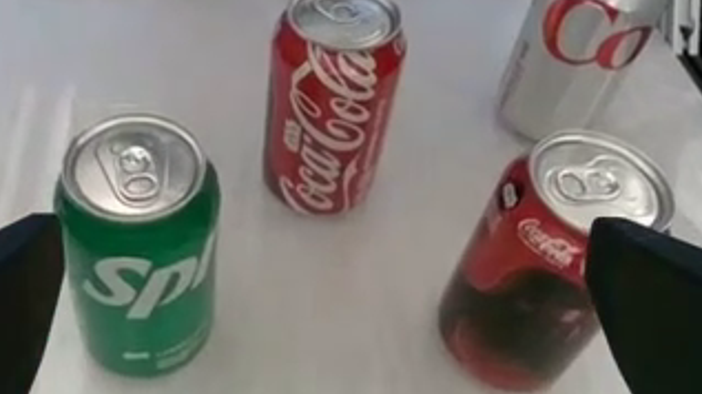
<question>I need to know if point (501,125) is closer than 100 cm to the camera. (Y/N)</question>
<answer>Y</answer>
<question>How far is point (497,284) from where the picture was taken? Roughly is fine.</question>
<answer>31 cm</answer>
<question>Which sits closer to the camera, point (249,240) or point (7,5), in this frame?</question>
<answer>point (249,240)</answer>
